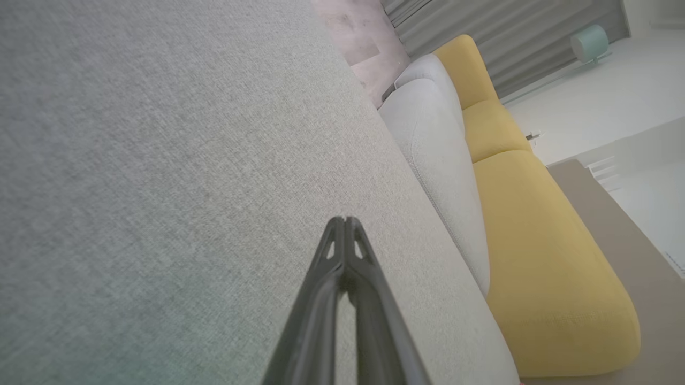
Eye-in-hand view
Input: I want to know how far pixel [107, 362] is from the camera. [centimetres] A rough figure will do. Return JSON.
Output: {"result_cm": 9}
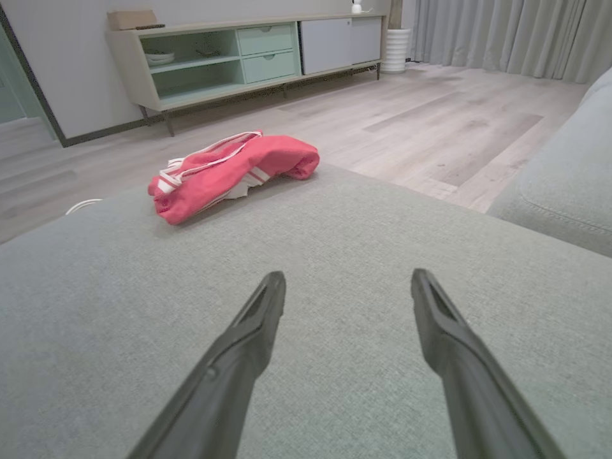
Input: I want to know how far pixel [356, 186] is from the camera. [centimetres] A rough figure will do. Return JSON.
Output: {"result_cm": 43}
